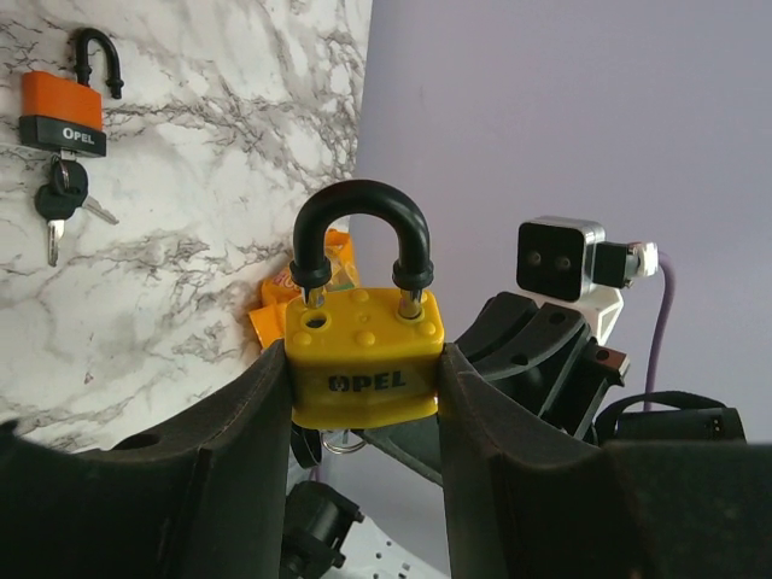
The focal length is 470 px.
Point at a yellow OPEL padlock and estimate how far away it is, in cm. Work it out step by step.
Location: (363, 349)
Opposite edges: (288, 304), (437, 304)
Span in the image = 437 - 288 = 149 px
Actual span: about 4.3 cm
Depth = focal length * actual span / span in the image = 470 * 4.3 / 149 = 13.6 cm
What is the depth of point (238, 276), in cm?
49.3
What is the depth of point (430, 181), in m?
0.71
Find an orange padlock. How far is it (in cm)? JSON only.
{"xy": [60, 120], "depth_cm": 28.1}
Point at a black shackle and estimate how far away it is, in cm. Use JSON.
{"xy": [360, 196], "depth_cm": 10.6}
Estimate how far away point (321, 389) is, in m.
0.13
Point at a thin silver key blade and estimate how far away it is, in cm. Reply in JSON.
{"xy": [89, 204], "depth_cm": 32.6}
